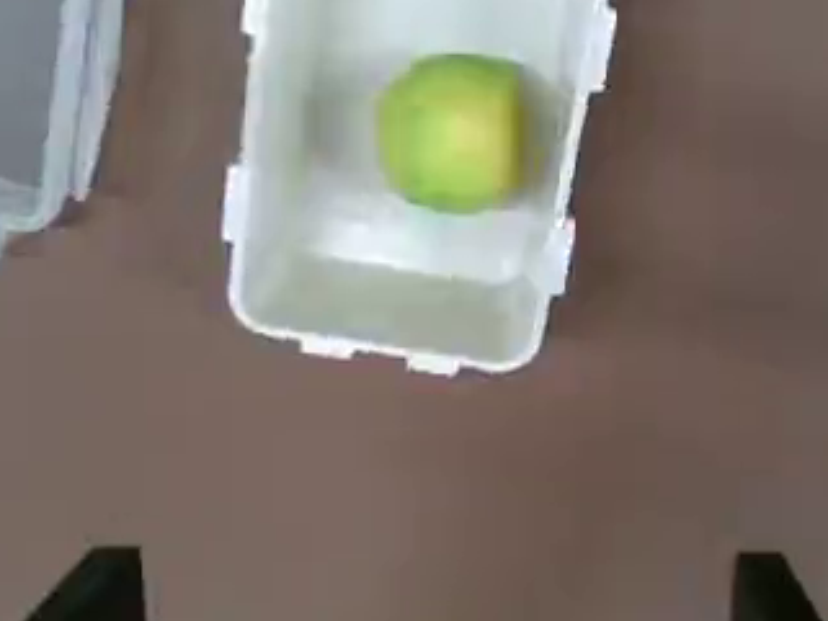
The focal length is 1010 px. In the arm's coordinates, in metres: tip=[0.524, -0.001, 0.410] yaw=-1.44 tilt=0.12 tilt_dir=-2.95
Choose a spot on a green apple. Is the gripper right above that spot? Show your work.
Green apple: pixel (455, 135)
Going straight down, the gripper lands at: (487, 174)
Error right in the picture ≈ -0.015 m
Error up in the picture ≈ 0.019 m
Picture right, in the arm's axes = (cos(yaw), sin(yaw)) = (cos(-1.44), sin(-1.44)) = (0.130, -0.991)
Picture up, in the arm's axes = (-sin(yaw), cos(yaw)) = (0.991, 0.130)
Move = error right × picture right + error up × picture up = -0.015 × (0.130, -0.991) + 0.019 × (0.991, 0.130) = (0.017, 0.017) m
New position = tip + move = (0.524, -0.001) + (0.017, 0.017) = (0.541, 0.016) m
Length of the move = √(0.017² + 0.017²) = 0.024 m
Lined up (within 0.02 m)? 0.024 ≥ 0.02, so no
